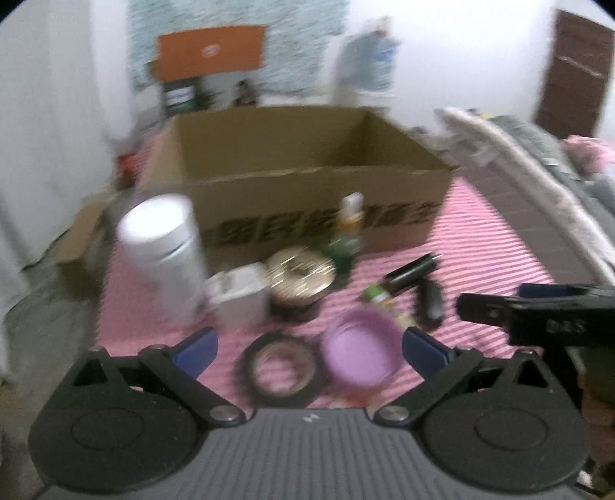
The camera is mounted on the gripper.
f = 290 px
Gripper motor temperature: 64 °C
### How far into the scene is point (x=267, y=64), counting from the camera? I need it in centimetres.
Somewhere near 149.3 centimetres.

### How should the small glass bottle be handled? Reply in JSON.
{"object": "small glass bottle", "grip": "gentle, around the body", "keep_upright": true}

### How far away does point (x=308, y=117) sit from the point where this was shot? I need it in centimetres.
The depth is 39.3 centimetres.

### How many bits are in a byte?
Eight bits

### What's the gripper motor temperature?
64 °C

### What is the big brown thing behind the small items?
An open cardboard box

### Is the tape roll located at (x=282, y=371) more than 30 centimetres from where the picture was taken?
no

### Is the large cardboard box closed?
No, it's open.

